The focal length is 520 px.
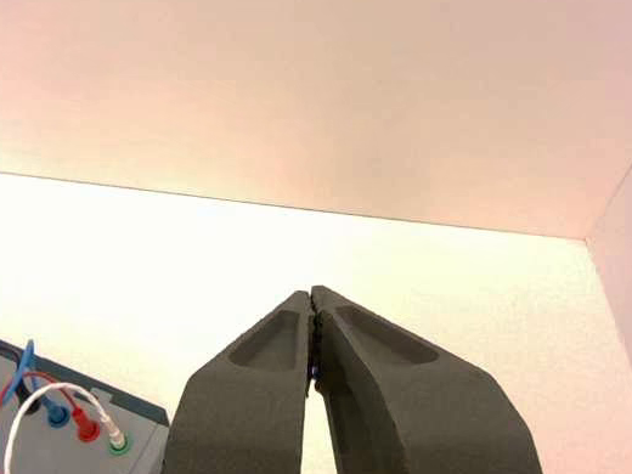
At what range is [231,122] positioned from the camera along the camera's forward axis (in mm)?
511

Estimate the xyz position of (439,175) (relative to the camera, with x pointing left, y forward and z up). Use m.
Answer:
(-0.125, 0.541, 0.064)

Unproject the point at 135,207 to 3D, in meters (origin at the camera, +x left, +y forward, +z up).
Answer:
(0.203, 0.566, 0.034)

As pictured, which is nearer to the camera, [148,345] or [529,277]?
[148,345]

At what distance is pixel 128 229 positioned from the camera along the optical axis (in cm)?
54.4

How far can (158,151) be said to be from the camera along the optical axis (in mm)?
543

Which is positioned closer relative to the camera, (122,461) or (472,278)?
(122,461)

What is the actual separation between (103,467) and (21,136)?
1.298 feet

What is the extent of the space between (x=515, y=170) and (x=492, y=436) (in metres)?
0.499

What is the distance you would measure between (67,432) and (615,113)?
0.510 metres

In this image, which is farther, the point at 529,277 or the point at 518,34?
the point at 529,277

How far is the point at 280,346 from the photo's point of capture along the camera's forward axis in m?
0.096

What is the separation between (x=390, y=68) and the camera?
458 millimetres

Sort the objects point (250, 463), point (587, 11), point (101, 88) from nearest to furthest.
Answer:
point (250, 463) → point (587, 11) → point (101, 88)

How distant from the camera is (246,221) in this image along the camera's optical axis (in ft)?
1.861

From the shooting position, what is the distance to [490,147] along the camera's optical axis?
20.14 inches

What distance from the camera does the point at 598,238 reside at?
0.571 m

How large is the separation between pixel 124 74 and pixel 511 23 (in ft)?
1.138

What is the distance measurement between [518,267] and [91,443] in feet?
1.444

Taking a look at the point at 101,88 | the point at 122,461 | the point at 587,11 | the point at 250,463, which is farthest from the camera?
the point at 101,88

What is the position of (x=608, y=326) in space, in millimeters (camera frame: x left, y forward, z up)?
(-282, 525, -86)

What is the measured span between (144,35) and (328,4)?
6.66 inches

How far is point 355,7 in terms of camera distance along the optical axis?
419 mm
